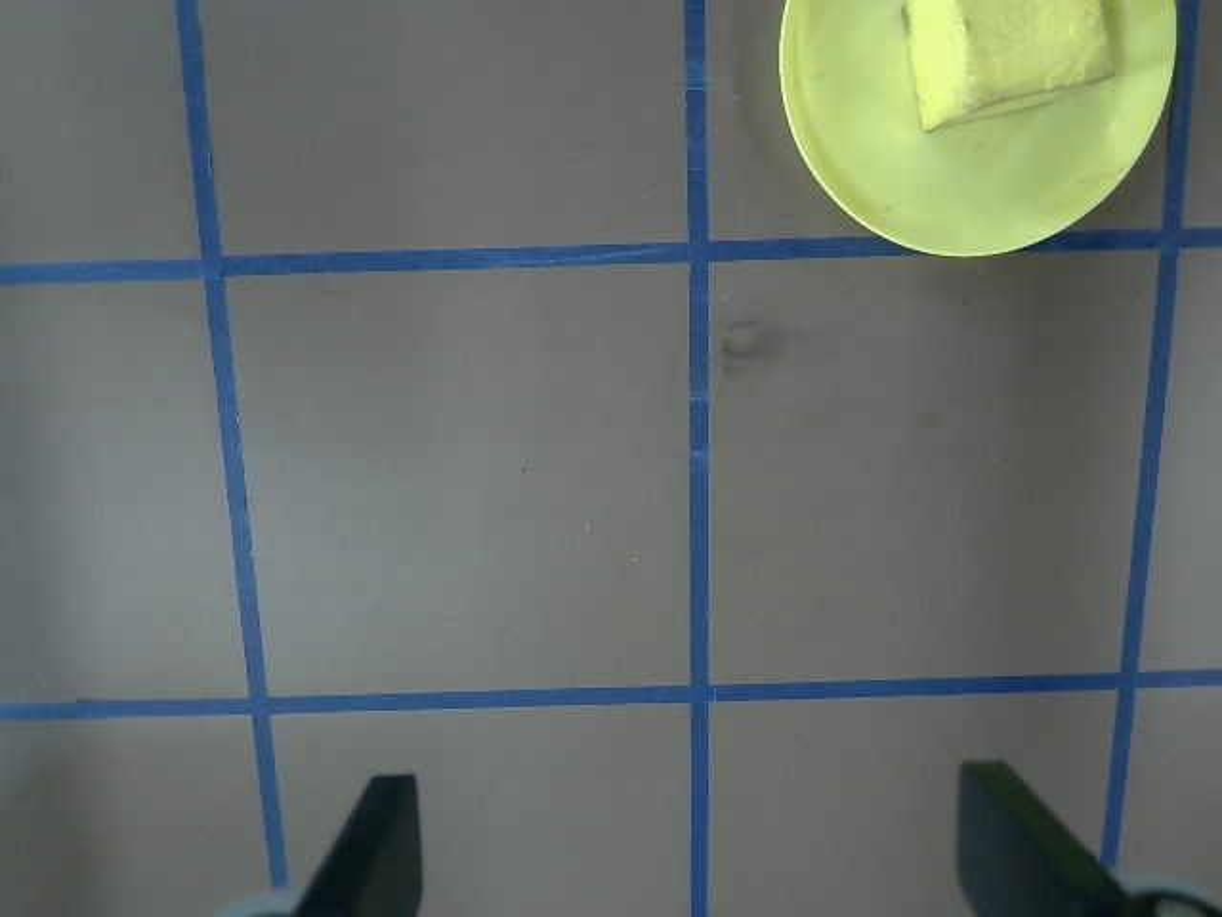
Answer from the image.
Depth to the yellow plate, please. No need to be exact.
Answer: Around 428 mm.
